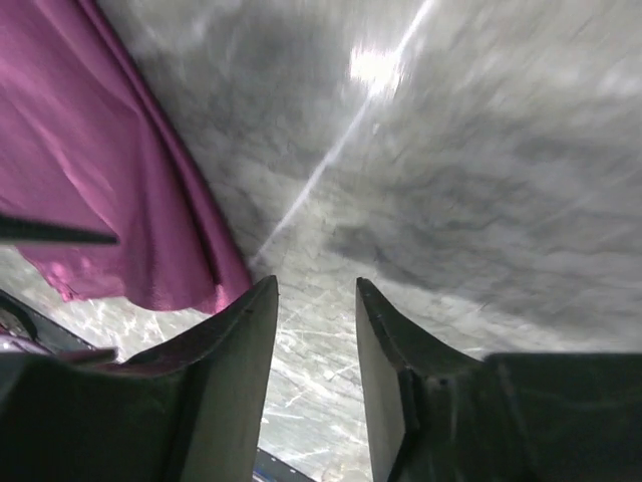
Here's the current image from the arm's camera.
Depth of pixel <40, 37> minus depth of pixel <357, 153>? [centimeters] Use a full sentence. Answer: The range offset of pixel <40, 37> beyond pixel <357, 153> is 3.3 centimetres.
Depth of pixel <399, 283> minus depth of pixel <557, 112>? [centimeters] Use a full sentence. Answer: The range offset of pixel <399, 283> beyond pixel <557, 112> is 6.0 centimetres.
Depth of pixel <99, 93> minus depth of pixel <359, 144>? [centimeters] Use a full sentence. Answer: The range offset of pixel <99, 93> beyond pixel <359, 144> is 3.8 centimetres.
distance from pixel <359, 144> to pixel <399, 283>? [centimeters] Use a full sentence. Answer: As the crow flies, pixel <359, 144> to pixel <399, 283> is 5.9 centimetres.
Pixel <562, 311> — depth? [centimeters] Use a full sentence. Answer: The photo places pixel <562, 311> at a depth of 13.0 centimetres.
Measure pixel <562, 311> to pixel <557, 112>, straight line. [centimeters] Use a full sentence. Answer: The segment joining pixel <562, 311> and pixel <557, 112> has a length of 6.8 centimetres.
